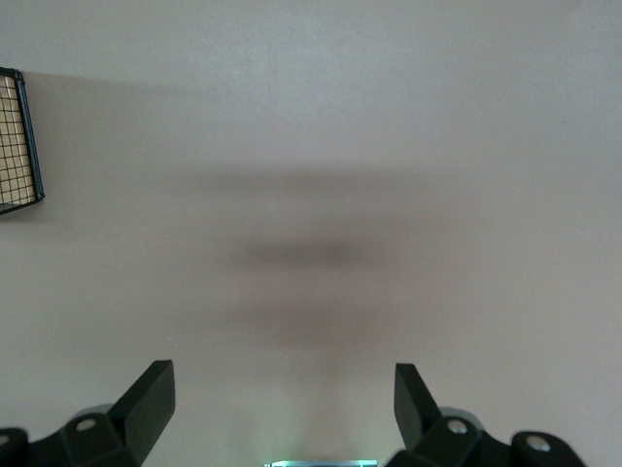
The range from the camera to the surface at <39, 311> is 538 millimeters.
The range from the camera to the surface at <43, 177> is 481 millimeters.
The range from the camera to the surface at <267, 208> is 501 millimeters.
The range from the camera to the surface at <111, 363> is 567 millimeters.
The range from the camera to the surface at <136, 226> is 504 millimeters.
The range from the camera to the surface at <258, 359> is 572 millimeters.
